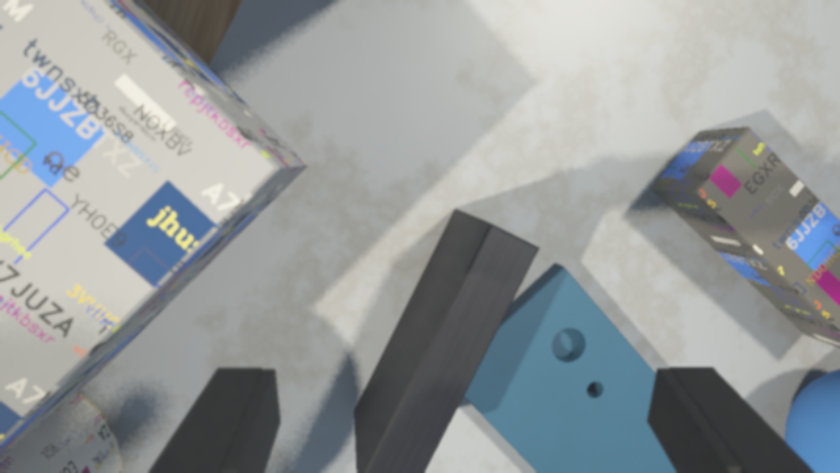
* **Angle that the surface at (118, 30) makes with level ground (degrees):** 0 degrees
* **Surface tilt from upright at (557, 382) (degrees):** 90 degrees
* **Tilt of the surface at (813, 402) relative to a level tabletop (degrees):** 74 degrees
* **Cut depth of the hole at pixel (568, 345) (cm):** 0.7 centimeters
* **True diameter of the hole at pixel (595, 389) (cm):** 0.7 centimeters
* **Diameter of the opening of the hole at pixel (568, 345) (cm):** 1.4 centimeters
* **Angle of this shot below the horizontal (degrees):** 79 degrees
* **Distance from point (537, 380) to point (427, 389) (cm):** 7.0 centimeters
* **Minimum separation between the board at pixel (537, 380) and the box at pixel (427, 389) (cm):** 0.7 centimeters
